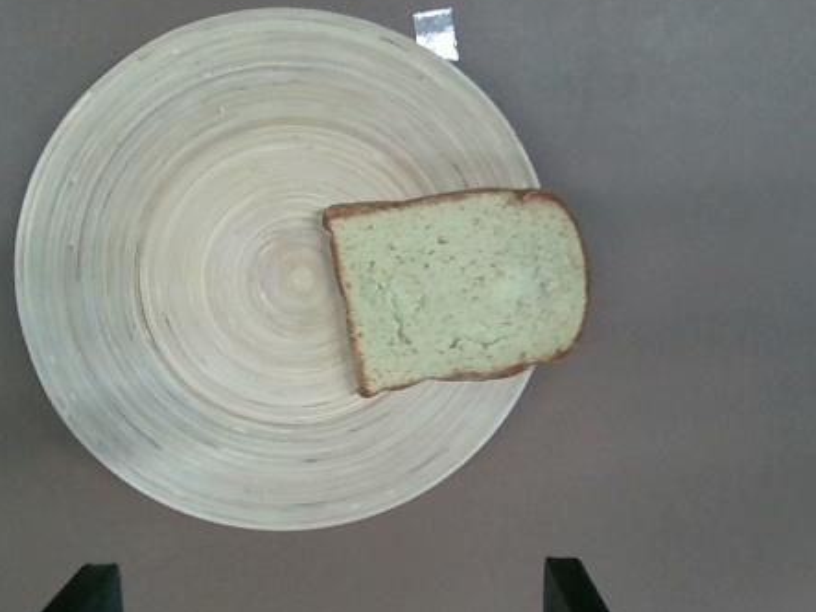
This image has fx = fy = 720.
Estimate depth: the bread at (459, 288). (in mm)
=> 410 mm
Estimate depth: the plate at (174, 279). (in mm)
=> 421 mm
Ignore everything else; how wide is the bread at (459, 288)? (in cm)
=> 13.9 cm
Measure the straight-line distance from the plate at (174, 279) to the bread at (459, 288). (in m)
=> 0.167 m
